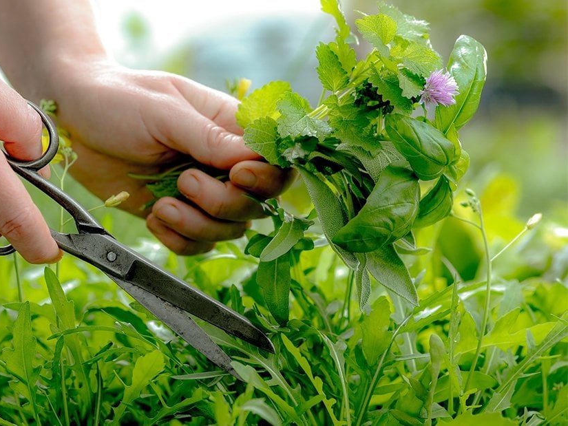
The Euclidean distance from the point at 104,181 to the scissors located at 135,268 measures 19.8 cm.
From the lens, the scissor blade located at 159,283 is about 57.5 cm away.
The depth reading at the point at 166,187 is 70.2 cm.
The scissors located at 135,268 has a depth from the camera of 57.9 cm.
